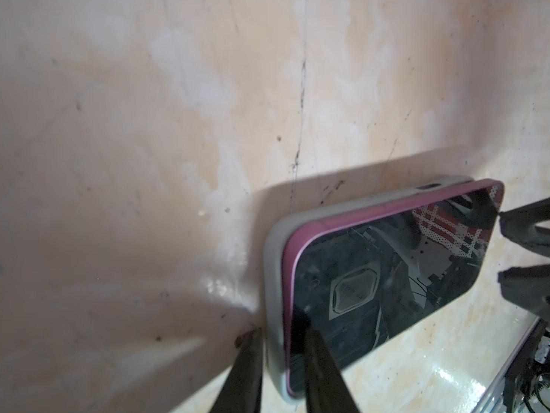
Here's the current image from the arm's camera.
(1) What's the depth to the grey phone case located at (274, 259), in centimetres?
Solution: 8.7 centimetres.
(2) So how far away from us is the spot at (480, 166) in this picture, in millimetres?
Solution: 173 millimetres.
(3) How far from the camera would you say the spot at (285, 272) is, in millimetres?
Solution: 85 millimetres.
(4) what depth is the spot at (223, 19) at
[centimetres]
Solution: 7.2 centimetres.
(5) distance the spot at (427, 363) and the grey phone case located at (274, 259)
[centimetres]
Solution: 18.2 centimetres.
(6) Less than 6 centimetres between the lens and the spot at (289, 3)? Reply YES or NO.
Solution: NO.
